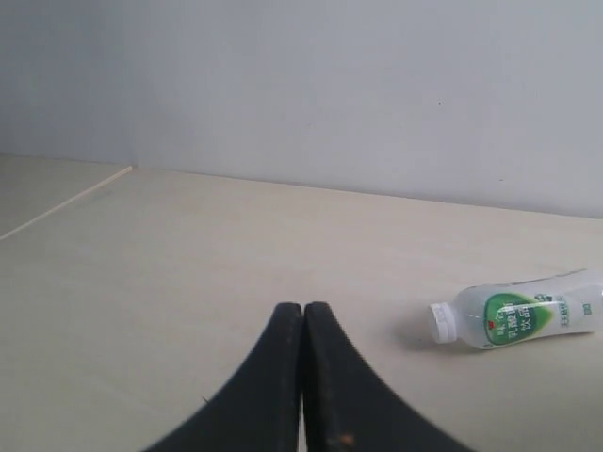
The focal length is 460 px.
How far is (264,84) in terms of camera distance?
0.85 m

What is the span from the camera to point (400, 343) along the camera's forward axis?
0.52 metres

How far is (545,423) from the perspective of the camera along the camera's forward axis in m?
0.41

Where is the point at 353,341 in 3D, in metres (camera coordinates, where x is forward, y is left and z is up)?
(0.532, -0.062, -0.153)

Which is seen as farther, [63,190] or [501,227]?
[63,190]

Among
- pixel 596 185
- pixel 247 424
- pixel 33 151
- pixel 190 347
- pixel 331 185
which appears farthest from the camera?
pixel 33 151

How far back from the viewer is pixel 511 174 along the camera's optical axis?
2.358 feet

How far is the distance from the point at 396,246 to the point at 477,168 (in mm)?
190

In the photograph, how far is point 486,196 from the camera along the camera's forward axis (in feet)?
2.48

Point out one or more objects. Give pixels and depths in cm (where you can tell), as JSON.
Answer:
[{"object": "beige table", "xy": [171, 255], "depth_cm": 75.7}, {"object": "clear white-capped bottle", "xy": [517, 321]}]

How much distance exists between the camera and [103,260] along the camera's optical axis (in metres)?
0.78

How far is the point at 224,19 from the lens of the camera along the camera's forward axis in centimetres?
81.6

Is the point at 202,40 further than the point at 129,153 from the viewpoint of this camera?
No

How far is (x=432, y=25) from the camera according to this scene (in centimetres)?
66.0

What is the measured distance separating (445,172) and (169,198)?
1.791ft

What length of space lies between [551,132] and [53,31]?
3.363ft

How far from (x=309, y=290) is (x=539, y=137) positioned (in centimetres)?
39.5

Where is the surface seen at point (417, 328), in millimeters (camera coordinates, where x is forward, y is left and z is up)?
(537, -136, -139)
